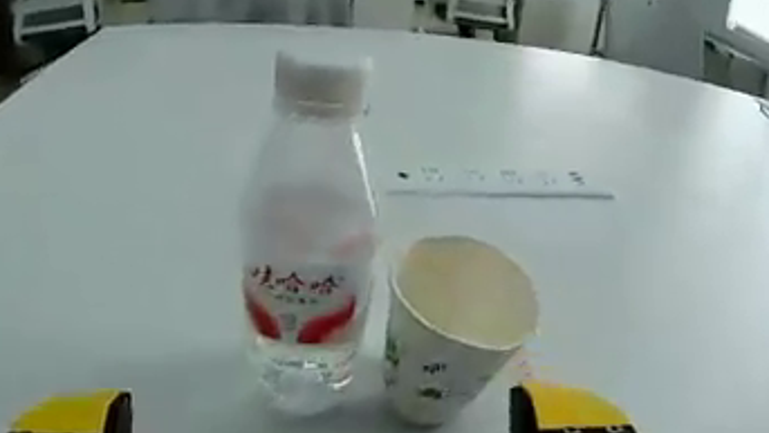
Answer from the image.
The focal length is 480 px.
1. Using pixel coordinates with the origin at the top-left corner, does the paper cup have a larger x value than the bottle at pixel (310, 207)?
yes
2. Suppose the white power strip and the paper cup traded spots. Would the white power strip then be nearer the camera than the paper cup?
yes
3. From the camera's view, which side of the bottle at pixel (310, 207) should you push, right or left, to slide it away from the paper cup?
right
